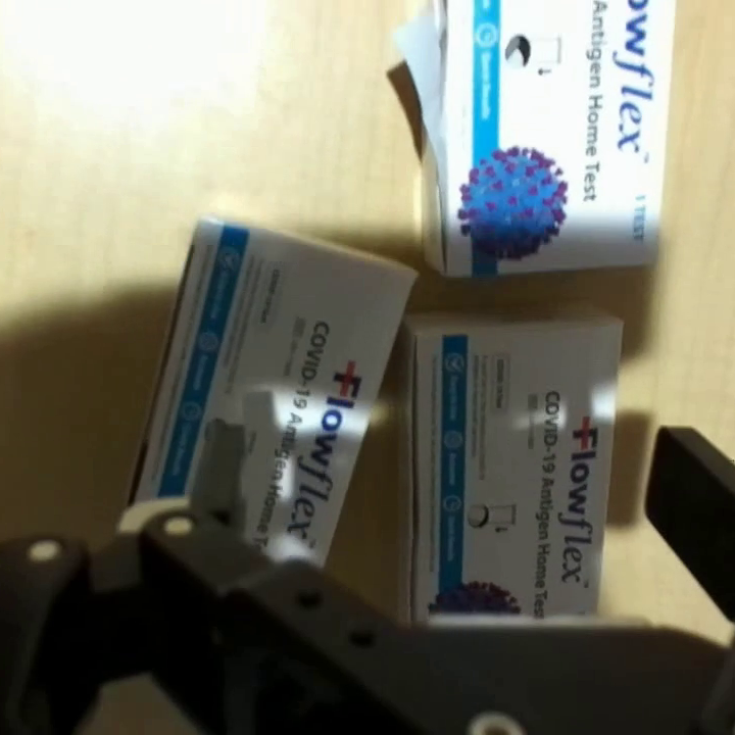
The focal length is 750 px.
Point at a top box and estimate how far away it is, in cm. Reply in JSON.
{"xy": [541, 72], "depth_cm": 20.3}
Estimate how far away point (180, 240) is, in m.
0.239
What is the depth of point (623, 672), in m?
0.088
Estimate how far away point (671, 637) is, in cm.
9.5
